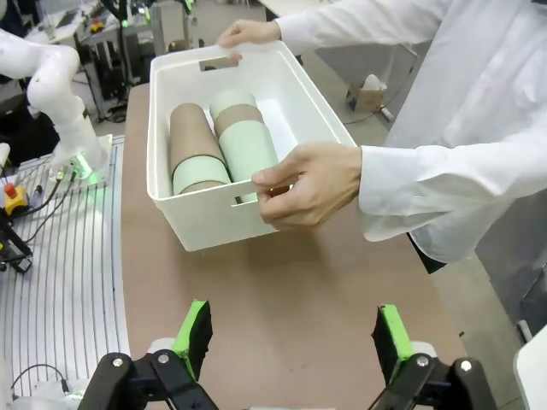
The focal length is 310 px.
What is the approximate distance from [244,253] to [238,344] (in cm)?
17.7

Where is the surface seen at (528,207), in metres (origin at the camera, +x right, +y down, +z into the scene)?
(1.728, -0.037, 1.544)

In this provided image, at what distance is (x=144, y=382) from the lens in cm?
8.4

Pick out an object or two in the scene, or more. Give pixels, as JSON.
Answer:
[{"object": "basket", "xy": [197, 225]}]

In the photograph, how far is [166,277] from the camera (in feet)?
1.907

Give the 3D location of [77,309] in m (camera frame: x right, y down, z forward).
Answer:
(-0.498, 0.253, 0.692)

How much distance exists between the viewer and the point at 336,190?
32.4 cm

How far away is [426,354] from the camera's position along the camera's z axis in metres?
0.086

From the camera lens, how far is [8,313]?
63.1 cm

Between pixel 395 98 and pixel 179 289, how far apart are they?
2.307 m

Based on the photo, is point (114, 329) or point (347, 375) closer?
point (347, 375)

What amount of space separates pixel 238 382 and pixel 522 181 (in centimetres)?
50.7

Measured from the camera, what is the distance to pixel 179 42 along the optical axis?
1.976m

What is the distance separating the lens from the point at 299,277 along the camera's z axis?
55.4cm

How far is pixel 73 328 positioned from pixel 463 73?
103.1cm

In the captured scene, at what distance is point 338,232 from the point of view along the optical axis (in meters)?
0.598

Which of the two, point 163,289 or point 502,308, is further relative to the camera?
point 502,308

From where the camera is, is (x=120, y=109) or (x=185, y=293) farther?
(x=120, y=109)
